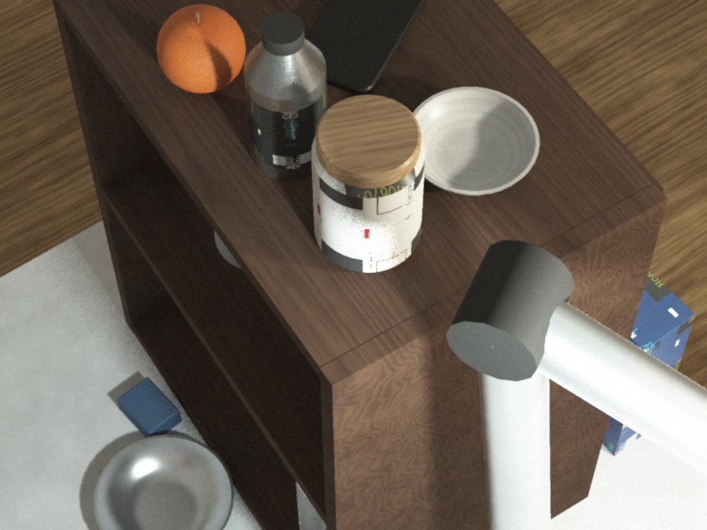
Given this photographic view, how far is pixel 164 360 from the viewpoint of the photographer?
177.3 centimetres

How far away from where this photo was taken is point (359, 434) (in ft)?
4.148

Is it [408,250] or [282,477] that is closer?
[408,250]

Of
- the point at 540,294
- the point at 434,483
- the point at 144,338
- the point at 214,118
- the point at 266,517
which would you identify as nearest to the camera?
the point at 540,294

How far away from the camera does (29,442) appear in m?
1.739

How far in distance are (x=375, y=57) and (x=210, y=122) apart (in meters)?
0.141

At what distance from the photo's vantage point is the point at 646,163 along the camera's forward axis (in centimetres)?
269.8

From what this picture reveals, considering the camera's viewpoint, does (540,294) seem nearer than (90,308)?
Yes

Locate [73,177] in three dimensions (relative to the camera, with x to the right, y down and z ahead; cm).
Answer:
(-45.1, -14.1, 268.7)

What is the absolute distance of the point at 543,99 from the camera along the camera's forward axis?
1.314m

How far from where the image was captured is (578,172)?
127.5 centimetres

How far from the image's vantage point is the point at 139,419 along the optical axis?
1.724 metres

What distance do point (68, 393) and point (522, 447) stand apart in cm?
76.3

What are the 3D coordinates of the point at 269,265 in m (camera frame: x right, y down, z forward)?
(-0.062, 0.000, 1.230)

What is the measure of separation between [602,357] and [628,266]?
30.7 cm

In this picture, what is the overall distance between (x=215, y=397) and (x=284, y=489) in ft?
0.426

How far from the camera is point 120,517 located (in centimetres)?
168.3
